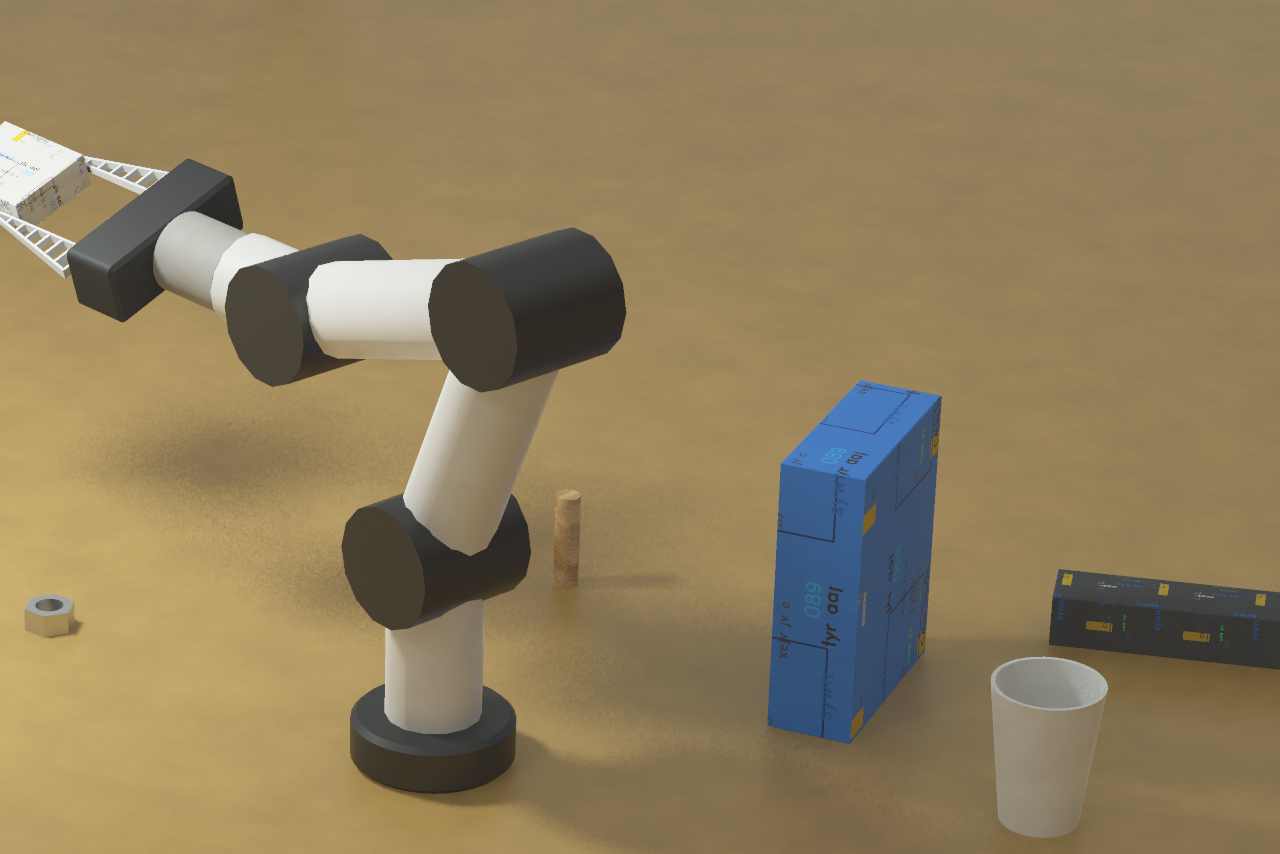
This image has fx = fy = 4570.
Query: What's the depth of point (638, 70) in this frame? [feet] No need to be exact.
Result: Roughly 15 feet.
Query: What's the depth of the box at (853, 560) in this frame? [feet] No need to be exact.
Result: Roughly 10 feet.
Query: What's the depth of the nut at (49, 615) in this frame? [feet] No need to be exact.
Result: Roughly 11 feet.
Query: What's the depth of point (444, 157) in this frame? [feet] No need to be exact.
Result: Roughly 14 feet.
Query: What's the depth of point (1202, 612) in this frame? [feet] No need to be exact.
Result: Roughly 11 feet.
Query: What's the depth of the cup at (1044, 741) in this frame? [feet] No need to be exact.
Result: Roughly 10 feet.
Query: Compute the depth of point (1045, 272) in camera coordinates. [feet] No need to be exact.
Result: Roughly 13 feet.
